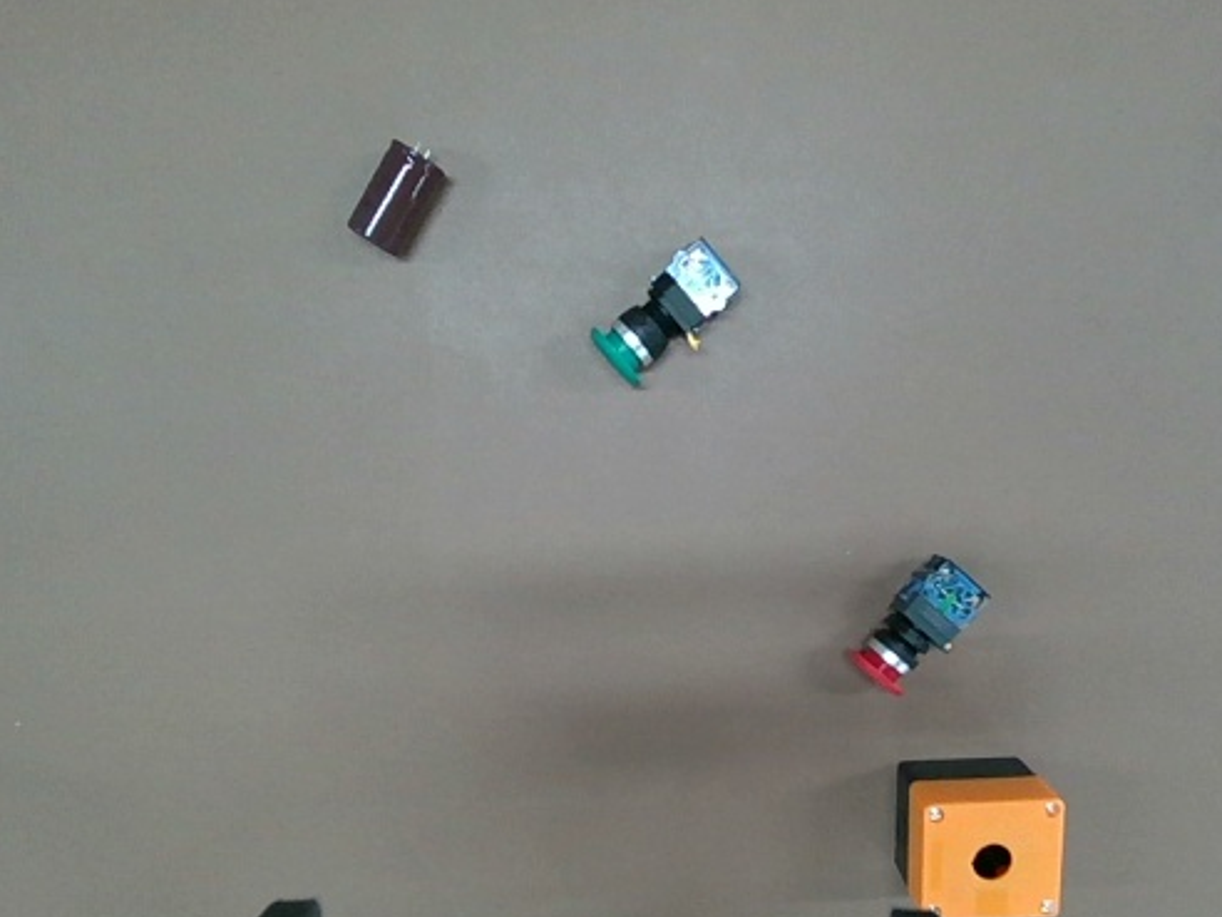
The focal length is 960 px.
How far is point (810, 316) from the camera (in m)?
0.526
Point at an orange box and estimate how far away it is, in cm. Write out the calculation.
Pixel: (982, 823)
Edges: (897, 839), (1064, 839)
Size in pixels = 1064 - 897 = 167 px
Physical size ≈ 9.0 cm
Depth = focal length · physical size / size in pixels = 960 · 9.0 / 167 = 51.7 cm
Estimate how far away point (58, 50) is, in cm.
49.5
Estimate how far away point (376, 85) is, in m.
0.500
